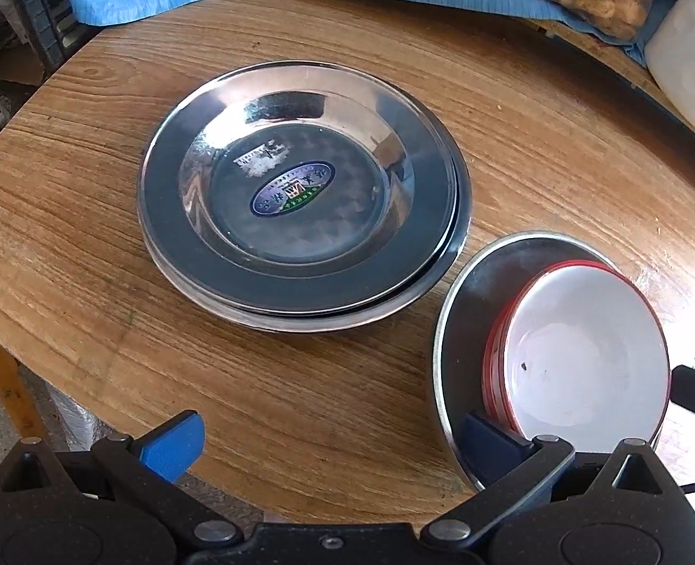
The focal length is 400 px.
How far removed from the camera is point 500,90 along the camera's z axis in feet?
0.918

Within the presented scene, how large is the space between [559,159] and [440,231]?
0.504ft

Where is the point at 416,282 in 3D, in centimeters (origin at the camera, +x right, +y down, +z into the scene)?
(3.0, 0.0, 17.2)

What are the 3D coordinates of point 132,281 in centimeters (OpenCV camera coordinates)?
(-11.2, -0.3, 18.9)

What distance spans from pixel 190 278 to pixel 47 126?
0.695ft

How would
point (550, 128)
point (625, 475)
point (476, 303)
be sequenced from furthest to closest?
point (550, 128) > point (476, 303) > point (625, 475)

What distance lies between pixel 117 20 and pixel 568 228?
1.349 ft

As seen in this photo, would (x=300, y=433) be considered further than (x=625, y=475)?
Yes

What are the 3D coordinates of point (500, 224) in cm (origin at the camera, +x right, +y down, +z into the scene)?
(9.2, -3.6, 22.7)

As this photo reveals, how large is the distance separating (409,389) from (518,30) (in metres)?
0.382

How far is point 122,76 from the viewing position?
0.247 meters

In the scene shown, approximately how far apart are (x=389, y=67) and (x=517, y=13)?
11.8cm

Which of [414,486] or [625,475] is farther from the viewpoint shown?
[414,486]

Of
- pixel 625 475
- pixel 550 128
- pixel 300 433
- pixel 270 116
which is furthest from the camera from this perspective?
pixel 550 128

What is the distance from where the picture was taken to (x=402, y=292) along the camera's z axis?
0.169 meters

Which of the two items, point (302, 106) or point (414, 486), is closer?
point (414, 486)

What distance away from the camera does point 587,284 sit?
14.8 centimetres

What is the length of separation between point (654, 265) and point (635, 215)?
0.042m

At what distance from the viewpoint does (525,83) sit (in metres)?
0.291

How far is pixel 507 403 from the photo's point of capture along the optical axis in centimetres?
12.9

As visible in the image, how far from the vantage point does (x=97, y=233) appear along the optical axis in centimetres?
19.6

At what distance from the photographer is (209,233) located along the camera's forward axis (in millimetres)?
185

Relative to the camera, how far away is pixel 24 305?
6.88 inches
